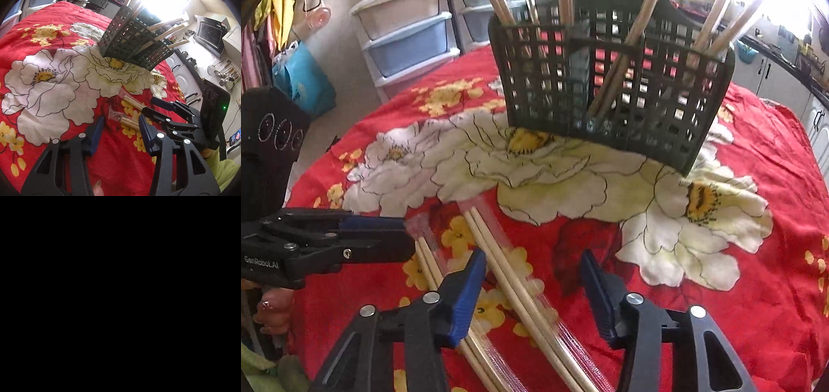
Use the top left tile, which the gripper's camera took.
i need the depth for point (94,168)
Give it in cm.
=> About 7.7 centimetres.
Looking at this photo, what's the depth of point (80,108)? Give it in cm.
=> About 10.7 centimetres.
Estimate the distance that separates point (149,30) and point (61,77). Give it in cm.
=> About 17.9 centimetres.
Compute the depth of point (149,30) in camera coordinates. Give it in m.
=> About 0.147 metres.
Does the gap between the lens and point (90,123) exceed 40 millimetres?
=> Yes.
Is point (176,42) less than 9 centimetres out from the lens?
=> No.
